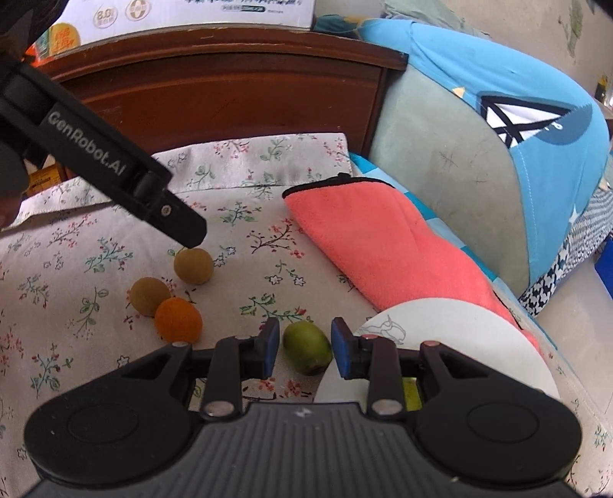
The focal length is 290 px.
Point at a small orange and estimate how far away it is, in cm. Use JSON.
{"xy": [177, 320], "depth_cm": 15.5}
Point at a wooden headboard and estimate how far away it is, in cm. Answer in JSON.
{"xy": [171, 89], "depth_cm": 25.3}
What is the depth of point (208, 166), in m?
0.307
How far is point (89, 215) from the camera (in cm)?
25.0
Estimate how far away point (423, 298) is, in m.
0.197
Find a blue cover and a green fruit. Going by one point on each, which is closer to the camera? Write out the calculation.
Blue cover: pixel (503, 85), depth ~ 20.6 cm
Green fruit: pixel (307, 346), depth ~ 16.0 cm
Depths: 16.0 < 20.6
Answer: green fruit
